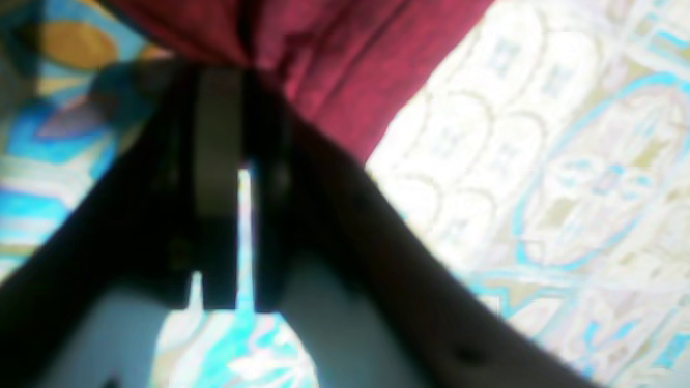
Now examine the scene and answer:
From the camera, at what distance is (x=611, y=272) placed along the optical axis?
0.281m

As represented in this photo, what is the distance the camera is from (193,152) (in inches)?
3.48

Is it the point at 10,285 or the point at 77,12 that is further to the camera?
the point at 77,12

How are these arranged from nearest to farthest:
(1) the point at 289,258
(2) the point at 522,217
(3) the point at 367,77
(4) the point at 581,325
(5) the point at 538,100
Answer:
(1) the point at 289,258 < (3) the point at 367,77 < (5) the point at 538,100 < (2) the point at 522,217 < (4) the point at 581,325

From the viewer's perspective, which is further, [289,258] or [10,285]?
[289,258]

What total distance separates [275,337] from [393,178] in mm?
62

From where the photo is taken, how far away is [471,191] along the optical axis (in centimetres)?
19.3

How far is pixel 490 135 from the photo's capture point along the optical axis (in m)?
0.182

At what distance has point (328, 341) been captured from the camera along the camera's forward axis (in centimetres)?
8.3

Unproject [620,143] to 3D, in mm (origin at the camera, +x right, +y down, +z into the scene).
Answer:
(95, -19, 224)

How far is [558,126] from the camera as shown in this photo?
0.199 meters

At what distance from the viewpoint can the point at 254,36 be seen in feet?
0.360

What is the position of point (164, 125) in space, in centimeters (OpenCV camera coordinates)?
(-3.0, -1.1, 8.9)

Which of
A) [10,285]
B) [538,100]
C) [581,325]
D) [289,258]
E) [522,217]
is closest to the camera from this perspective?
[10,285]

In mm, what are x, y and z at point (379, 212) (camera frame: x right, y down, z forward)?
(4, 2, 81)

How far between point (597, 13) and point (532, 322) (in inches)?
5.39

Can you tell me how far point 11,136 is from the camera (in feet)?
0.337

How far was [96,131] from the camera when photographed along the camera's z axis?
0.370 ft

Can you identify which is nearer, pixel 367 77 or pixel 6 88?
pixel 6 88

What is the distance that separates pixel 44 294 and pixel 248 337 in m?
0.119

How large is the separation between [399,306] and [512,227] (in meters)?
0.159

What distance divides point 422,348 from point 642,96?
18.6 centimetres

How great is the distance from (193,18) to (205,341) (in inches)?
3.98
